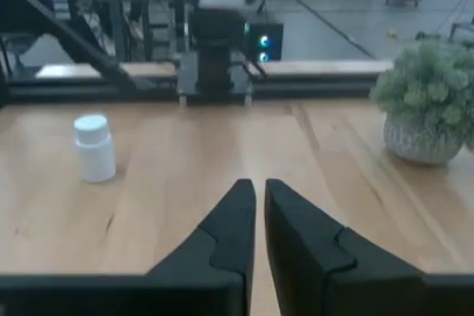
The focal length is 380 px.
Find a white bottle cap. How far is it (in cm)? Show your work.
Pixel: (92, 124)
Edge pixels: (74, 129), (108, 129)
Span in pixels = 108 − 74 = 34 px
Real span ≈ 3.5 cm
Depth = focal length × real span ÷ span in pixels = 380 × 3.5 ÷ 34 = 39.1 cm
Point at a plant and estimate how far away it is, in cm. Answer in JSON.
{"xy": [443, 92], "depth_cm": 39.8}
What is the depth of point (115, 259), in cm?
33.6
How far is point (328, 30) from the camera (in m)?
4.181
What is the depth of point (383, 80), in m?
0.457
